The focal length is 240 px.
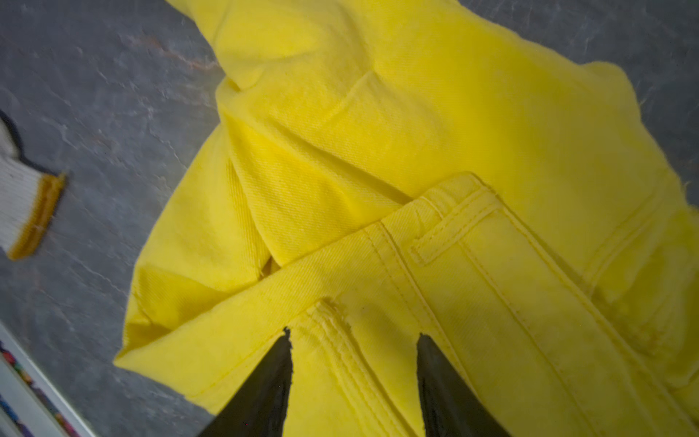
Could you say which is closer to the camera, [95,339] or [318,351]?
[318,351]

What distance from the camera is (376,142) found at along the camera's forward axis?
0.452ft

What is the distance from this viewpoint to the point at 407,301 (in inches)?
4.91

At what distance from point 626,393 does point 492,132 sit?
0.438 ft

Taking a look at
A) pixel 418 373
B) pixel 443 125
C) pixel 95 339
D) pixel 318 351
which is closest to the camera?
pixel 418 373

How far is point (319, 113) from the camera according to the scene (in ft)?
0.447

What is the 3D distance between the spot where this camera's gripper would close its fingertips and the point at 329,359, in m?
0.029

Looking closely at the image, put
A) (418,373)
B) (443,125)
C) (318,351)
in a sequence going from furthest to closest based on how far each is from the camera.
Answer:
(443,125) → (318,351) → (418,373)

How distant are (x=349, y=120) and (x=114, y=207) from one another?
0.667 feet

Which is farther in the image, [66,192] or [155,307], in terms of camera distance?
[66,192]

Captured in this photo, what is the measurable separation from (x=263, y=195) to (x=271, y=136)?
3.0cm

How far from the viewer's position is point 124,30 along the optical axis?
203 millimetres

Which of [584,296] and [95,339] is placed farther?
[95,339]

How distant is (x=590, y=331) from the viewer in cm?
12.0

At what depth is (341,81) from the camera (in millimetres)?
138

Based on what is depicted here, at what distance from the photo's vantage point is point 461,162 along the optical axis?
0.458ft

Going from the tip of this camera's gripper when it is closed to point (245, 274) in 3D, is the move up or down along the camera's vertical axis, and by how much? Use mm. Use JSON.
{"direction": "up", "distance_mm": 21}

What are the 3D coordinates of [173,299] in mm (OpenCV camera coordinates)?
(-101, 46, 141)

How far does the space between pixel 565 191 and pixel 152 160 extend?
28.1 centimetres

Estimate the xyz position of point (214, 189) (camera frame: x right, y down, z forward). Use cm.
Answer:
(-7.7, -1.3, 13.9)

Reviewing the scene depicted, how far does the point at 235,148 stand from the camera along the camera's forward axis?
0.131 metres

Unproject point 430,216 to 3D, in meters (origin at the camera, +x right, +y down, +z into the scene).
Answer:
(0.043, 0.001, 0.131)

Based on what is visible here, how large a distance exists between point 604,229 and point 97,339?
1.139 feet

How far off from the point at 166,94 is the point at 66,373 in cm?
22.2

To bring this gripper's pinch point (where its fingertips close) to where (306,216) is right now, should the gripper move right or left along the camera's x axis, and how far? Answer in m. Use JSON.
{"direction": "left", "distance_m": 0.023}

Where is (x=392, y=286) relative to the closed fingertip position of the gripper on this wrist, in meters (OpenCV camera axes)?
(0.022, -0.016, 0.030)

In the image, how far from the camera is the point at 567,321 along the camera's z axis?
0.399ft
